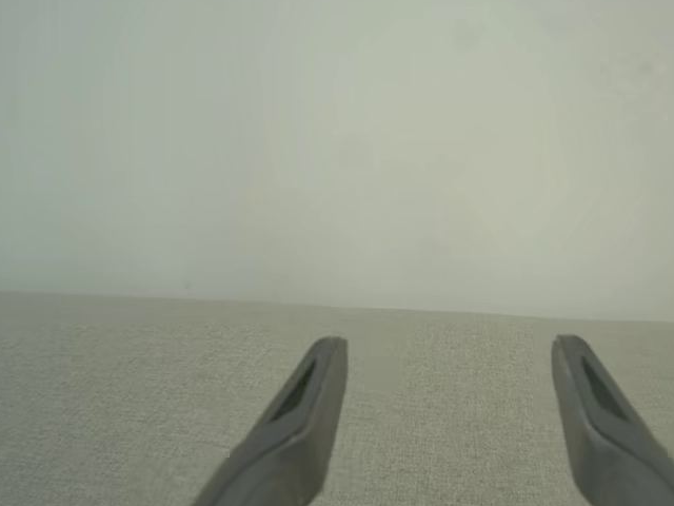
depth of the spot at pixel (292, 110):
55.9 cm.
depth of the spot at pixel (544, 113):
49.9 cm.
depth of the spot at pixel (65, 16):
57.7 cm.
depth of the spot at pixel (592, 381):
8.2 cm.
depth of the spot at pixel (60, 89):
60.6 cm.
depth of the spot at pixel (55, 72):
60.1 cm.
